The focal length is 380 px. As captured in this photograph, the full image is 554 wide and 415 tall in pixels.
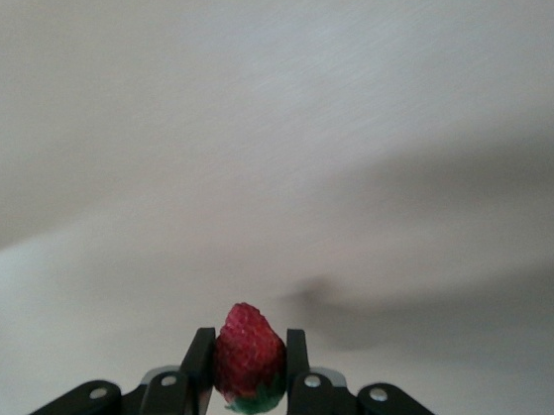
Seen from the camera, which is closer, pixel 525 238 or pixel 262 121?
pixel 525 238

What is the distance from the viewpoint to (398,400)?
106 millimetres

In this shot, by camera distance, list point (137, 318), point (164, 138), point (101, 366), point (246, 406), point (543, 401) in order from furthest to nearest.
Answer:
point (101, 366) → point (137, 318) → point (164, 138) → point (543, 401) → point (246, 406)

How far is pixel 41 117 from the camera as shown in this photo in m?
0.235

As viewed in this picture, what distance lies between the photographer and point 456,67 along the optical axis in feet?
0.488

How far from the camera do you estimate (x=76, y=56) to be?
0.215 metres

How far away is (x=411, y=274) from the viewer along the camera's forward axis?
0.567ft

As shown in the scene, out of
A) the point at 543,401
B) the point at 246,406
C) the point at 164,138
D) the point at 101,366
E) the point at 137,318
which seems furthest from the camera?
the point at 101,366

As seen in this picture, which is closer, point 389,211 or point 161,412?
point 161,412

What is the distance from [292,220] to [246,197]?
0.027 meters

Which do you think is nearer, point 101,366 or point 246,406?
point 246,406

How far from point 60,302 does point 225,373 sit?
187mm

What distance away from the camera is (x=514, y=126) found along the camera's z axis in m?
0.146

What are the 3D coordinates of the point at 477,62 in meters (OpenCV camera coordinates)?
(0.076, -0.055, 0.146)

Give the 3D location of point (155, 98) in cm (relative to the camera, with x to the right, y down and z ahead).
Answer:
(-6.4, -5.7, 20.2)

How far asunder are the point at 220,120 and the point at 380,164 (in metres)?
0.081

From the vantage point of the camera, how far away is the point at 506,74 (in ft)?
0.469

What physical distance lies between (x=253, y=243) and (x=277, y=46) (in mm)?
96

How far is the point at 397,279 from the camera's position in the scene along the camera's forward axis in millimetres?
176

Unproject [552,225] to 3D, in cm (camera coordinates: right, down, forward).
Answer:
(10.8, 0.7, 14.8)

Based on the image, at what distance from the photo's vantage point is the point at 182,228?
0.703 ft

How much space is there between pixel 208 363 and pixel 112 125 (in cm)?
14.6
